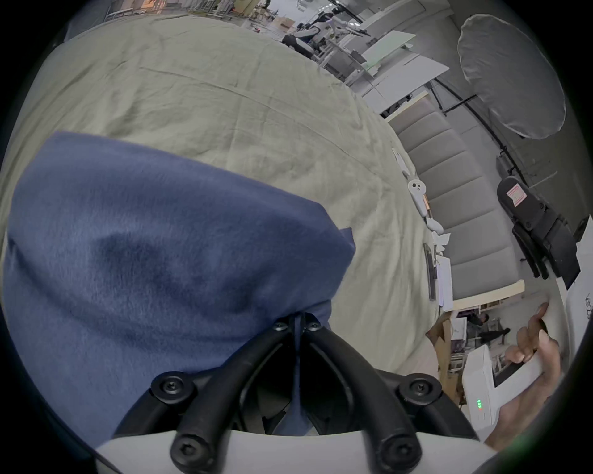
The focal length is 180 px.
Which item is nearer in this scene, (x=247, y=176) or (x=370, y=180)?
(x=247, y=176)

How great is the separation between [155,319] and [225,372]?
0.173 feet

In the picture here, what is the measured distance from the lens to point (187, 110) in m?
0.121

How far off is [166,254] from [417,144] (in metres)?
1.115

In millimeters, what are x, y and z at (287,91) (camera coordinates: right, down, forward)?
(-18, -267, 247)

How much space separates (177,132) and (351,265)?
221 mm

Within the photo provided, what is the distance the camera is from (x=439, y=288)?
1.414ft

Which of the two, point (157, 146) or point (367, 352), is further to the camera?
point (367, 352)

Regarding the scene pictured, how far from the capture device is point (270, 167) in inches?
6.38

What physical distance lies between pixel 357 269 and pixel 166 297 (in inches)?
7.39

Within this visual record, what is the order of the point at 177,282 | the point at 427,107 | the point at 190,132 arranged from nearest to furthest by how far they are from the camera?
the point at 177,282 < the point at 190,132 < the point at 427,107

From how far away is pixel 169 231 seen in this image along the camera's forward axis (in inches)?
3.12

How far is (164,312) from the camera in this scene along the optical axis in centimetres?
7.4

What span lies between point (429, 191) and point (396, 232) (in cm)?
62.7

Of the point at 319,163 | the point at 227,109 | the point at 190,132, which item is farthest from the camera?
the point at 319,163

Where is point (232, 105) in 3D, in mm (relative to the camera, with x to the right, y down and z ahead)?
(-75, -154, 158)

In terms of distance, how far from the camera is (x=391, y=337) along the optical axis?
0.205 metres

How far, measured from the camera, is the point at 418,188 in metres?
0.505

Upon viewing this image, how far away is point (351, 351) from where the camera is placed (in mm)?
65

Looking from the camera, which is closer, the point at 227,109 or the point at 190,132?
the point at 190,132

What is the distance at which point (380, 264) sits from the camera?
0.235 m

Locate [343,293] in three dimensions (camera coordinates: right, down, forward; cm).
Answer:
(4.9, 5.7, 17.3)

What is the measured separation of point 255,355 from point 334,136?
33.0 centimetres
